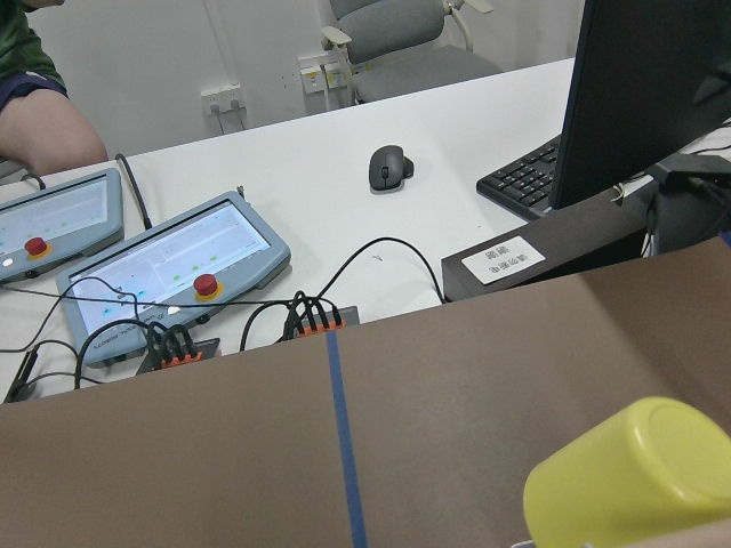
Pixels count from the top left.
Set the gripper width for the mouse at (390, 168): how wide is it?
~77 millimeters

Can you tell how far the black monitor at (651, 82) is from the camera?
~491 millimeters

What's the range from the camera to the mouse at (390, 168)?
~853 millimeters

